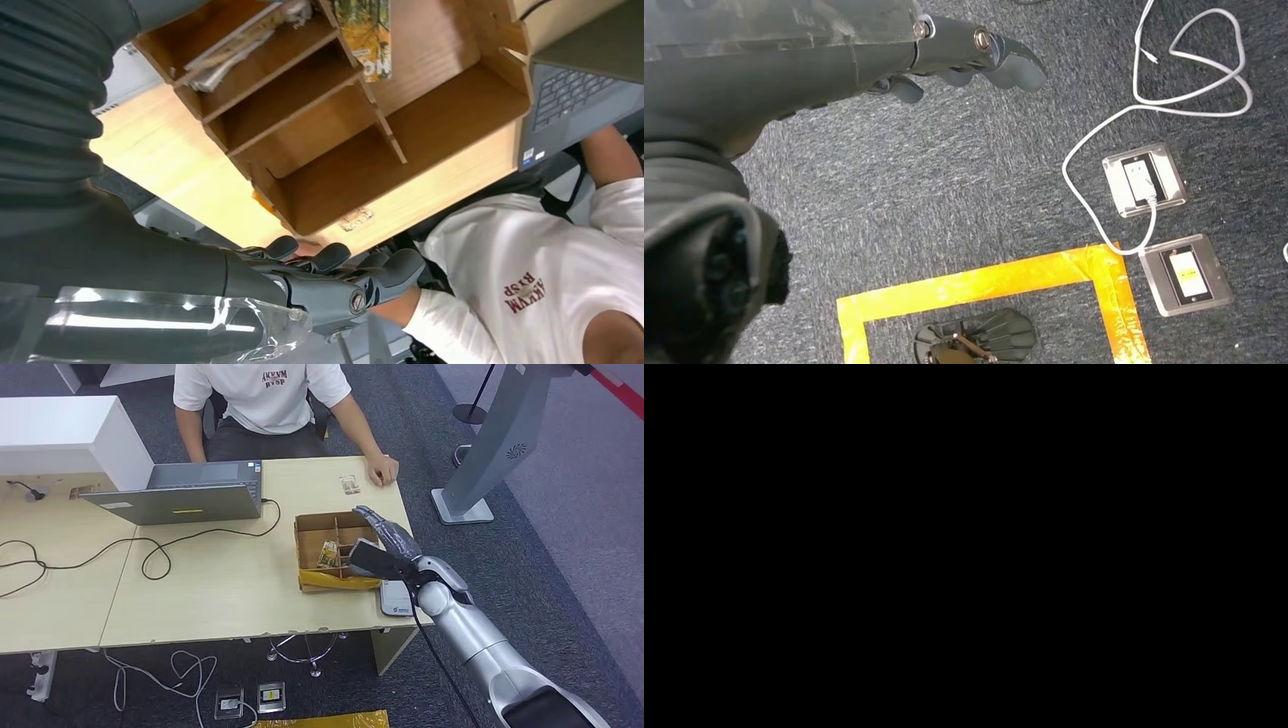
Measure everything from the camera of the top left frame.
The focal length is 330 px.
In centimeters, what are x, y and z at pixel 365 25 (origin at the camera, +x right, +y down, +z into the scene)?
(3.2, -11.4, 23.1)

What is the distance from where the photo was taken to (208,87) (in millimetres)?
204

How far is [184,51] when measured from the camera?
0.665ft

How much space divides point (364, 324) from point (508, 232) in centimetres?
351.2

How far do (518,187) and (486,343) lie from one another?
0.440 metres

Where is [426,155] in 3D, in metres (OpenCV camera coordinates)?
(0.076, -0.022, 0.237)

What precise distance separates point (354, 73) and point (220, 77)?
8.4 cm

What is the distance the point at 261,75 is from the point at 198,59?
37 millimetres

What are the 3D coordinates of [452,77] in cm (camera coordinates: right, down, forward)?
(10.6, -8.7, 26.1)

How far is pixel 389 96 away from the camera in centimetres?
26.0

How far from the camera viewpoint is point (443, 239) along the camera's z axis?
90.0 cm

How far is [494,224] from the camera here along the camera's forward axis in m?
0.786

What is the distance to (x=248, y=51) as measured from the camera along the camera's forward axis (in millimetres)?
204

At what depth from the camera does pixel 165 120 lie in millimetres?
296

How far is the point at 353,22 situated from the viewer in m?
0.229

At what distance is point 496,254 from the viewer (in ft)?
2.467
